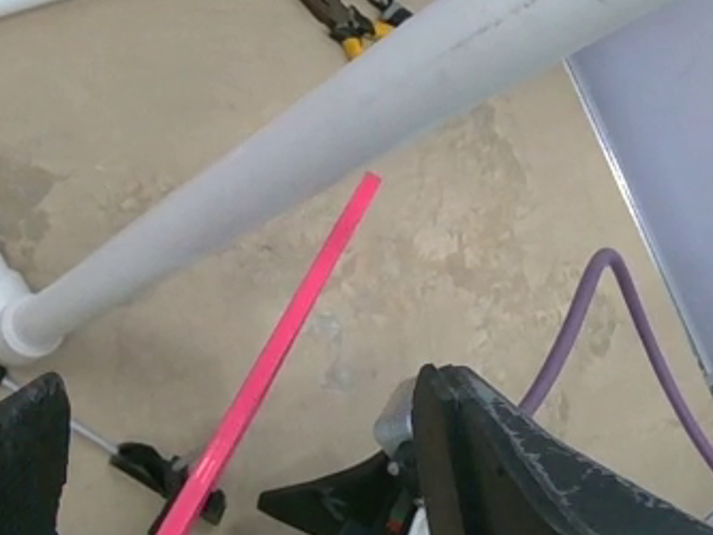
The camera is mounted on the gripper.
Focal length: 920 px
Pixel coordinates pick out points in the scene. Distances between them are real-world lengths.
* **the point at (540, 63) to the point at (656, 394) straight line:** 67 cm.
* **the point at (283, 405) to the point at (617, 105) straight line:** 47 cm.
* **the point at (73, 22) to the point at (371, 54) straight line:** 43 cm.
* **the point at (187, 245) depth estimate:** 30 cm.
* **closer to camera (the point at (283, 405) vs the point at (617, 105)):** The point at (283, 405).
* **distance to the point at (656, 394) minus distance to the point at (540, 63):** 62 cm.
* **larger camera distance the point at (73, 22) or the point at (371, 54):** The point at (73, 22).
